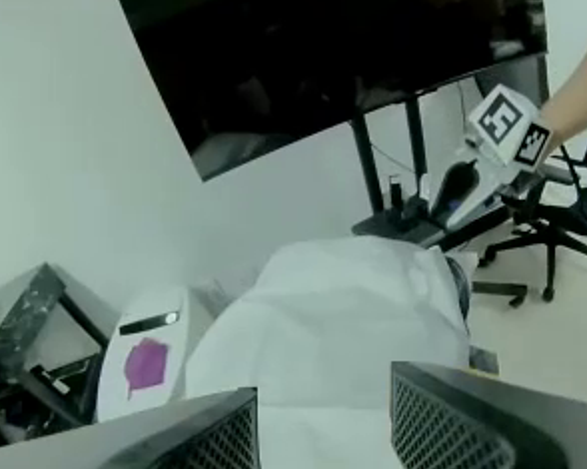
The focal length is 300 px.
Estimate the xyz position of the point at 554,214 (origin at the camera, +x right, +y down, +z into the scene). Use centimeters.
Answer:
(101.7, -7.2, 93.4)

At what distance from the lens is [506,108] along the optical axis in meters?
0.298

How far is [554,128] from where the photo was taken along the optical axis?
302mm

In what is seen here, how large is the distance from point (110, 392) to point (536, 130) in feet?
4.433

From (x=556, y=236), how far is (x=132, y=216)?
1931mm

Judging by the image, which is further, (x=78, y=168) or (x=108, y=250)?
(x=108, y=250)

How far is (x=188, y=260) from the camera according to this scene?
4.265 feet

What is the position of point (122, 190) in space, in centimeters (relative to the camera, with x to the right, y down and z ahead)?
(-66.9, -16.7, 110.0)

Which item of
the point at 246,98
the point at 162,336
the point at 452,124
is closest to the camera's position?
the point at 246,98

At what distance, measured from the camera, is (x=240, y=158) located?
2.314 feet

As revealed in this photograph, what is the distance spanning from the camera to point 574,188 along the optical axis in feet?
3.017

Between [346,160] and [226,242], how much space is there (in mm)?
625

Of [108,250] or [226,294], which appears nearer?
[108,250]

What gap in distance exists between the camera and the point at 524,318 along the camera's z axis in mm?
1075

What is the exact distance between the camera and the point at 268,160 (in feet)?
3.845

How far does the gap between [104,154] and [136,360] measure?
76.0 centimetres

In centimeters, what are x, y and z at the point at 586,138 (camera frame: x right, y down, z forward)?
(142.4, -46.6, 104.7)

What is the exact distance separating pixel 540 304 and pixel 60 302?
2165 millimetres

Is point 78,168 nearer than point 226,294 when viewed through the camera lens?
Yes

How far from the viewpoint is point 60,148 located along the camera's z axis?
973mm

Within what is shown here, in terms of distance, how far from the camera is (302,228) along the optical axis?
1347 millimetres

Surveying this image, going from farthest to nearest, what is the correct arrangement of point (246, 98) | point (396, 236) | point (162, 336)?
1. point (162, 336)
2. point (396, 236)
3. point (246, 98)

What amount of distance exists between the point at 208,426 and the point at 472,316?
142.7cm
